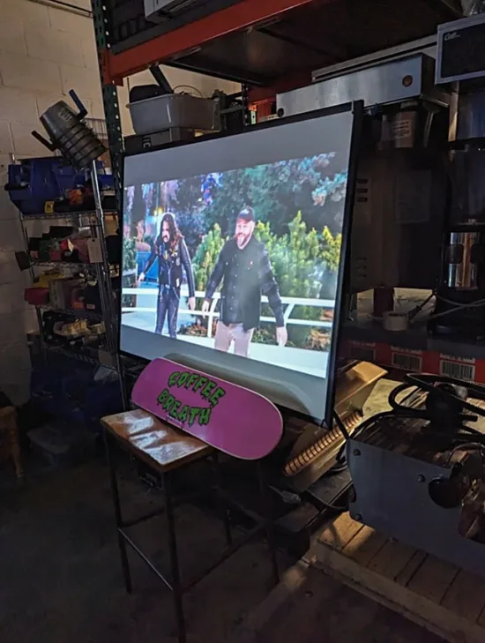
The picture puts the plastic storage bin at pixel 174,113 at a depth of 3.24 meters.
The picture puts the black screen frame at pixel 345,230 at a depth of 2.22 meters.
The picture puts pixel 432,262 at a depth of 2.47 meters.
The picture puts pixel 163,119 at a depth of 3.28 meters.
